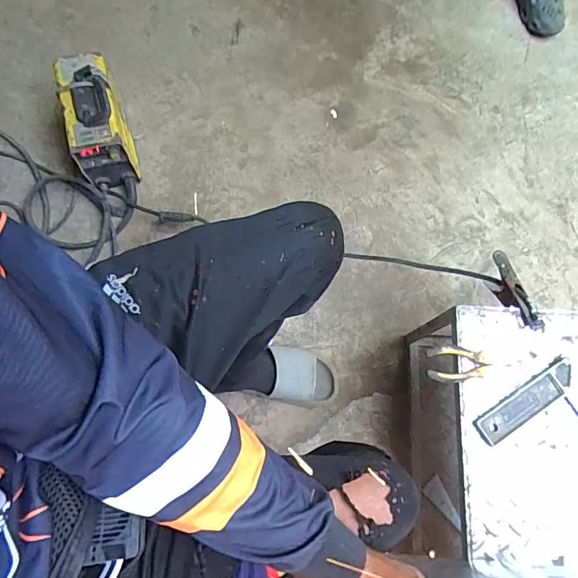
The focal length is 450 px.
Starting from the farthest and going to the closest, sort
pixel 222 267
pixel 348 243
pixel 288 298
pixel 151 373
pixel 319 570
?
1. pixel 348 243
2. pixel 288 298
3. pixel 222 267
4. pixel 319 570
5. pixel 151 373

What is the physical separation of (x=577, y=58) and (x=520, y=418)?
1084mm

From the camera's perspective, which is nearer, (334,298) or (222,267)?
(222,267)

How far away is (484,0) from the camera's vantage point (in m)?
1.26

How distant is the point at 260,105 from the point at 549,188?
2.462 ft

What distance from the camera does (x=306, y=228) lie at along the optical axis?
52.4cm

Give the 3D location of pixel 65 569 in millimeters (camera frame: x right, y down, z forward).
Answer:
(-146, 183, 301)

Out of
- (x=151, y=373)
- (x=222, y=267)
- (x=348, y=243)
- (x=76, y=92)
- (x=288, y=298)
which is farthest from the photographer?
(x=348, y=243)

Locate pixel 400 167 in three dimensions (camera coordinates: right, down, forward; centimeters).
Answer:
(27.5, -29.8, 109.6)

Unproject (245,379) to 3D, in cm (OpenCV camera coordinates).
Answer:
(-8.3, 17.3, 86.9)

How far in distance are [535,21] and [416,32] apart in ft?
1.11

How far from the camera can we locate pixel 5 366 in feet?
0.74

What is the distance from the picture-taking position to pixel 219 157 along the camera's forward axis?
1.06m

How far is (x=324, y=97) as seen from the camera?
1111mm

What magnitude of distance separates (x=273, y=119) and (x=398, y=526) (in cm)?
93.1

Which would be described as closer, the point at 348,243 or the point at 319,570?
the point at 319,570

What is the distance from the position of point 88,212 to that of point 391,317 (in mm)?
725

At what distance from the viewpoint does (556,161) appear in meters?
1.12

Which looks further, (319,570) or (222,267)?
(222,267)

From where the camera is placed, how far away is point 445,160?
110.9 cm

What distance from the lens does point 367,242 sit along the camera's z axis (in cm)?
105.4

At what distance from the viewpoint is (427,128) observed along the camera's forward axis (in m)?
1.14

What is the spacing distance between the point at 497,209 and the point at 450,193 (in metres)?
0.13
